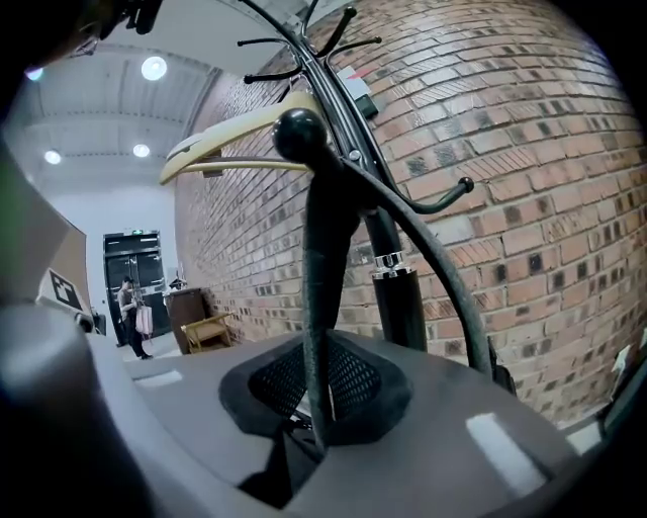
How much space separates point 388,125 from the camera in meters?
0.327

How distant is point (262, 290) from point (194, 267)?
6.312 ft

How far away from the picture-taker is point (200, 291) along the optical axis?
146.0cm

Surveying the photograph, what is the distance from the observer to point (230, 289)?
3.321ft

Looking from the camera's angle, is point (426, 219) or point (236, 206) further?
point (236, 206)

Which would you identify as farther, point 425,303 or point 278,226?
point 278,226

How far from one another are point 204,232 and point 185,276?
2456mm

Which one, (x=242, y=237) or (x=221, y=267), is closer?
(x=242, y=237)

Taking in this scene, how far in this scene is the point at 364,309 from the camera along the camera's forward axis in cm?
43.6

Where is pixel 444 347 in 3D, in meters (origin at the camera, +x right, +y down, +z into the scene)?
(0.317, 0.238, 0.309)

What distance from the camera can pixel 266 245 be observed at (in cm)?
68.3

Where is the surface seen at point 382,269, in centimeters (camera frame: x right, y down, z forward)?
(5.9, 1.2, 14.9)

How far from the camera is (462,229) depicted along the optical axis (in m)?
0.272

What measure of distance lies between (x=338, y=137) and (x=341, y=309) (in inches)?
17.87

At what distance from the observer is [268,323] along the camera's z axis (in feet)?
2.493

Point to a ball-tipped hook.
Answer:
(300,131)

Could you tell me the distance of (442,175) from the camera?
281 millimetres

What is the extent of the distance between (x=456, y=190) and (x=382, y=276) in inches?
5.62
